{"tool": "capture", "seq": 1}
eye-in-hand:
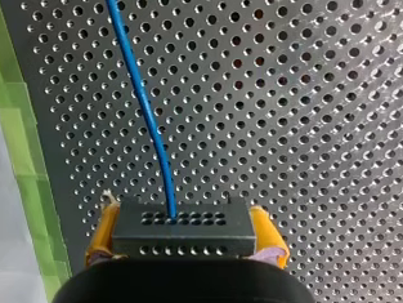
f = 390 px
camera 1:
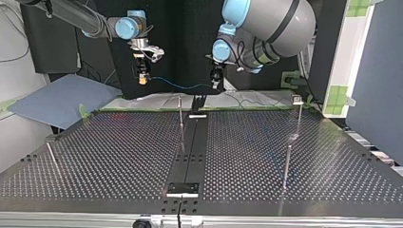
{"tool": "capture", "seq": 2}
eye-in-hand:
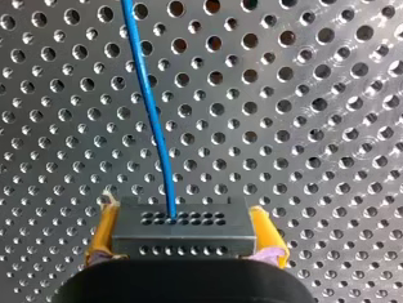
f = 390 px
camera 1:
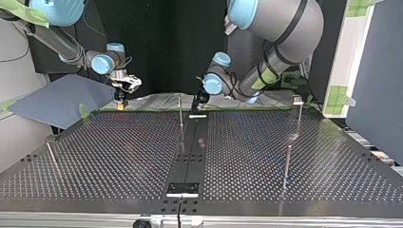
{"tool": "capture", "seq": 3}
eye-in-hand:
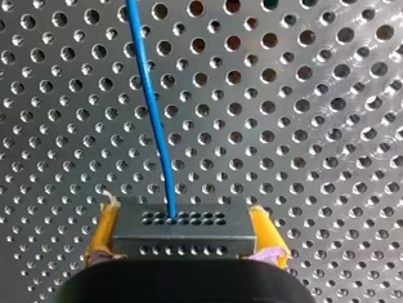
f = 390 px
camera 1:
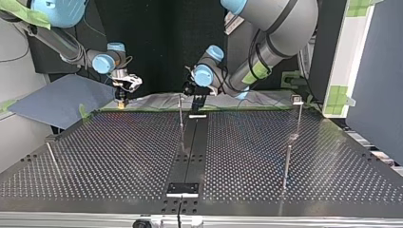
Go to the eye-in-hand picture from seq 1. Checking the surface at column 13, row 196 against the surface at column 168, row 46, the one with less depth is the surface at column 168, row 46.
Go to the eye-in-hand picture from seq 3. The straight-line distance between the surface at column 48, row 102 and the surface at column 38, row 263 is 15.7 cm.
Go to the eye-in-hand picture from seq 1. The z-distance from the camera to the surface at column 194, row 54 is 36.1 cm.
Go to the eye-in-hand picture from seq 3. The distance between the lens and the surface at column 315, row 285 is 31.3 cm.
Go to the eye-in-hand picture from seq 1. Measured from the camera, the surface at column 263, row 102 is 38.0 cm away.
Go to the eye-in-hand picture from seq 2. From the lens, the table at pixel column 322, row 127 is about 24.5 cm away.
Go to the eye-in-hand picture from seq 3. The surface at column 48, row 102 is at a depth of 25.3 cm.
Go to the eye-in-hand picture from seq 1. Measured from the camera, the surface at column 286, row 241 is 44.5 cm away.
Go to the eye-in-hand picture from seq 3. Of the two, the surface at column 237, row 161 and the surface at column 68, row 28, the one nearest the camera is the surface at column 68, row 28.
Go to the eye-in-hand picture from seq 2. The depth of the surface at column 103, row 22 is 22.2 cm.
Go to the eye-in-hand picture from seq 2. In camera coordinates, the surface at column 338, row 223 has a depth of 28.0 cm.
